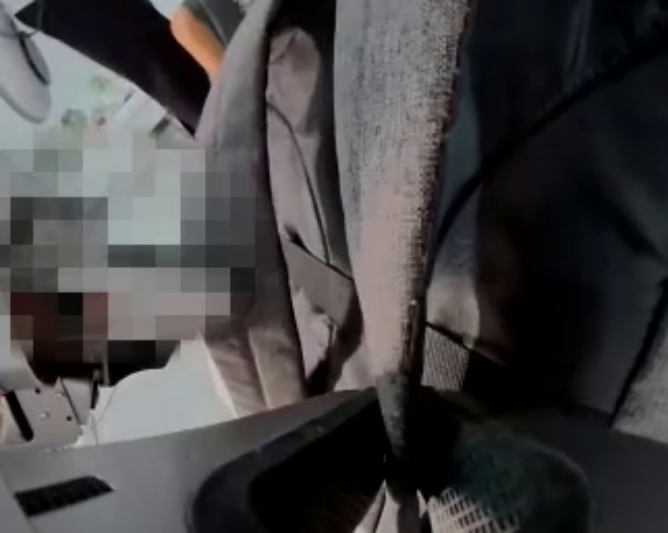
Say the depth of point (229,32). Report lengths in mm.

436

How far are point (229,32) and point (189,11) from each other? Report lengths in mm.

82

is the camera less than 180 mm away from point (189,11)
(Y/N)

N.

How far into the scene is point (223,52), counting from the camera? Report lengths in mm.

463

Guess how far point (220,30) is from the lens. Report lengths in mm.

434

